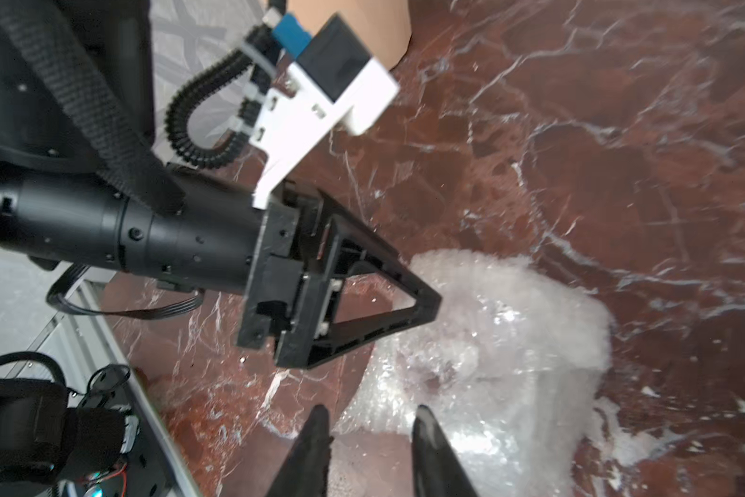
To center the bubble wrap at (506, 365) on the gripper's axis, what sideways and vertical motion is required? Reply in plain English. Aligning the claw with the bubble wrap at (506, 365) in the tool frame takes 7.8 cm to the right and 5.6 cm down.
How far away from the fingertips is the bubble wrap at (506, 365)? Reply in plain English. The bubble wrap at (506, 365) sits 11.9 cm from the gripper's fingertips.
